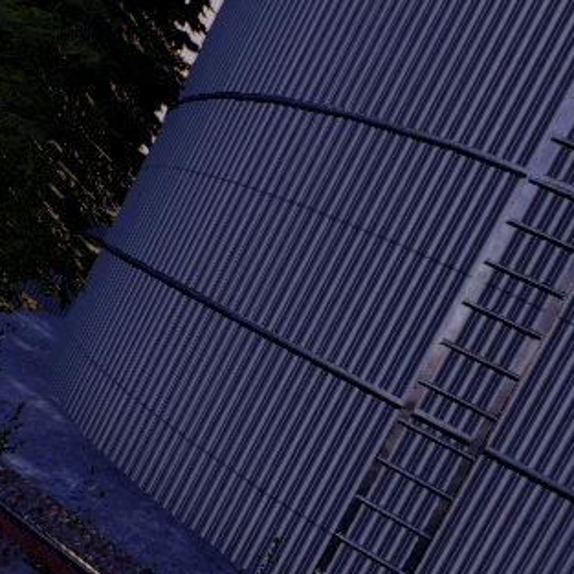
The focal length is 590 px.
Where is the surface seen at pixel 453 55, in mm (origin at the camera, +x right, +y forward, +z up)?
(2091, 7938, 2810)

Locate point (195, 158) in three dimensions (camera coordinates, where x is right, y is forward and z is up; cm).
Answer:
(-152, 1010, 201)

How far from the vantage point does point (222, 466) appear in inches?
298

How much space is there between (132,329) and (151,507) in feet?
9.80

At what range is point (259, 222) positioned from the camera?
8548 mm

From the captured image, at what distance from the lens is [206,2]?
1531 centimetres

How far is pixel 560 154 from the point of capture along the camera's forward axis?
7.18 meters

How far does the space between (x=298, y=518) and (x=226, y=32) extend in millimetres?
8668

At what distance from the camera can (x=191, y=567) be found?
20.9 feet

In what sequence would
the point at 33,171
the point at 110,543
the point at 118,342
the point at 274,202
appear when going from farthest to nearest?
the point at 33,171
the point at 118,342
the point at 274,202
the point at 110,543

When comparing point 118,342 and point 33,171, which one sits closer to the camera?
point 118,342

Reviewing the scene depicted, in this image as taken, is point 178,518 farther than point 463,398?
Yes

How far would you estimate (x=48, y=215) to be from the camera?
12.5 m

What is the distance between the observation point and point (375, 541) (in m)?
6.69

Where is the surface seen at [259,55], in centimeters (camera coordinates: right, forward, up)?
(-45, 998, 354)

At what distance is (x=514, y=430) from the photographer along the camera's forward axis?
21.9 feet

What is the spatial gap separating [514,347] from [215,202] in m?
4.85

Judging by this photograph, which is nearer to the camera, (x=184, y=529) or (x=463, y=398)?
(x=463, y=398)

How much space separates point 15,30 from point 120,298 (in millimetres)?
5380

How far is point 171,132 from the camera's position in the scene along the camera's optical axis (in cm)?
1145

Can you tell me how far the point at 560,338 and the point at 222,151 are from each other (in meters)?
5.71

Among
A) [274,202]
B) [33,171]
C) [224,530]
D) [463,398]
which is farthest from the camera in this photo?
[33,171]

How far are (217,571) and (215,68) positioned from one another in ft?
27.7
